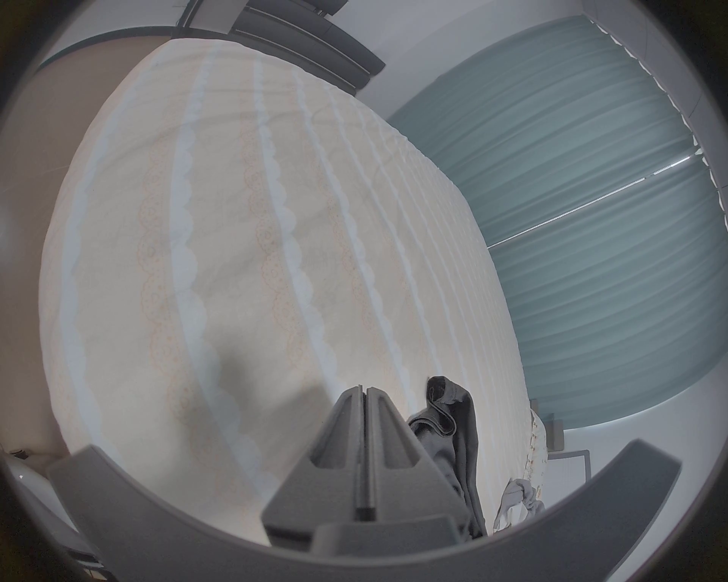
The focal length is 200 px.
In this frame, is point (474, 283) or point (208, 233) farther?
point (474, 283)

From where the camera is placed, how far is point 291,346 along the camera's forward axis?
0.13 metres

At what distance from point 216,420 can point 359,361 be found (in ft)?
0.37

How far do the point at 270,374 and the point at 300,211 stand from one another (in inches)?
5.21

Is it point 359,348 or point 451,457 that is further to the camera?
point 451,457

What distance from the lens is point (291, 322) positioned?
0.13 m

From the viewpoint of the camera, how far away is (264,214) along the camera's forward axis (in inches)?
5.38

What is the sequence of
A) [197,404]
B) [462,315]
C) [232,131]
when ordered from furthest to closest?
[462,315] > [232,131] > [197,404]

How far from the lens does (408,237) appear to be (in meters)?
0.29

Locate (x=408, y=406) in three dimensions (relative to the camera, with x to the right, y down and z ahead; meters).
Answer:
(0.047, 0.121, 0.185)

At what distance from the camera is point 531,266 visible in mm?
1146

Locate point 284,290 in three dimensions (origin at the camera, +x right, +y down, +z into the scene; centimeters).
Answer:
(-5.6, 0.0, 13.4)

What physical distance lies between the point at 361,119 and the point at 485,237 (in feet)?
4.53

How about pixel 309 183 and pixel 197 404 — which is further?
pixel 309 183

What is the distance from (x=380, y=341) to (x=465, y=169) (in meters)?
1.74

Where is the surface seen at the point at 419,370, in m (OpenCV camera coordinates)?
(0.065, 0.092, 0.215)

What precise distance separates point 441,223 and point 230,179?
18.21 inches

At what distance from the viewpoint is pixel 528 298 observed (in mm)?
1183

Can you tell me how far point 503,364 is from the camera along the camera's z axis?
54.4 centimetres

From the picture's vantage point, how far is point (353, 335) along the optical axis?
16.6cm

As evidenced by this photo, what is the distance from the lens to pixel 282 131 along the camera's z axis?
17.4cm

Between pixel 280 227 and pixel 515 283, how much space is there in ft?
5.30

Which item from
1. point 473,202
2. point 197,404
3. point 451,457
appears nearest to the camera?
point 197,404
